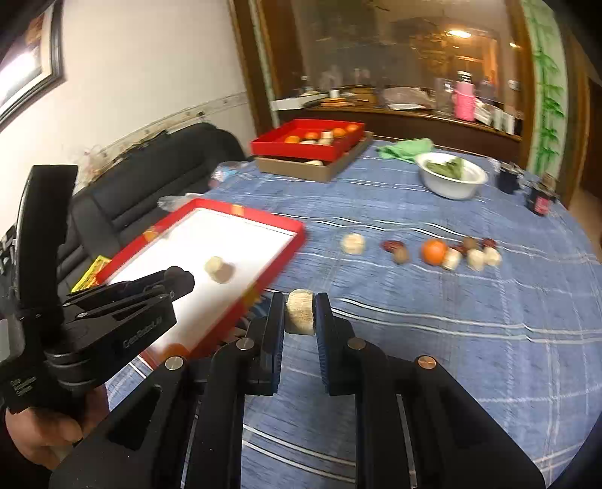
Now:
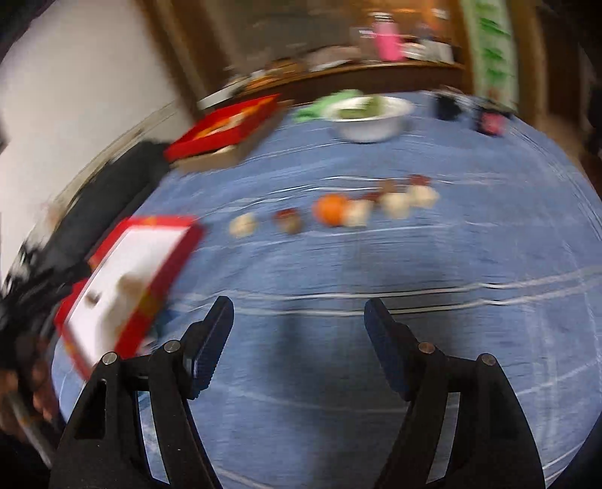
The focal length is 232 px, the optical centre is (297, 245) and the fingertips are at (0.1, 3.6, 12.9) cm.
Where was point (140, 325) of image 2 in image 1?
[236, 315]
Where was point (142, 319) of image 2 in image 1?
[240, 310]
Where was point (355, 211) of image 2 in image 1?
[452, 257]
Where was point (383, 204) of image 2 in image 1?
[468, 256]
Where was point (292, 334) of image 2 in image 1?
[408, 342]
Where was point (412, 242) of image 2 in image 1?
[484, 289]
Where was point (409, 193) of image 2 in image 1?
[485, 253]
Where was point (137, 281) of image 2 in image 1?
[230, 269]
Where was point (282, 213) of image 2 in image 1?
[393, 243]
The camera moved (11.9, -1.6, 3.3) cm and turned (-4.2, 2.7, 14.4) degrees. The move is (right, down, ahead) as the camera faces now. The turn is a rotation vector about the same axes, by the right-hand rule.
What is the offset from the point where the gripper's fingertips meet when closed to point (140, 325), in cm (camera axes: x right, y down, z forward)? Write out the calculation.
Same point in image 1: (236, 315)
Lens distortion: too large to triangulate
Depth by eye ≈ 20.4 cm
Right of the camera ≈ -17.6 cm
Down from the camera ≈ 9.1 cm
From the fingertips = (right, down, depth) - fingertips = (-17.6, 9.1, 20.4) - (0.1, 3.6, 12.9) = (-17.7, 5.5, 7.5) cm
Would closing now pinch that exact spot? no
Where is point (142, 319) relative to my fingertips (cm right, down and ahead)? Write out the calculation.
Same point in image 1: (240, 310)
Lens distortion: too large to triangulate
Depth by eye ≈ 20.7 cm
Right of the camera ≈ -17.4 cm
Down from the camera ≈ 8.3 cm
From the fingertips = (right, down, depth) - fingertips = (-17.4, 8.3, 20.7) - (0.1, 3.6, 12.9) = (-17.5, 4.7, 7.8) cm
Would closing now pinch that exact spot? no
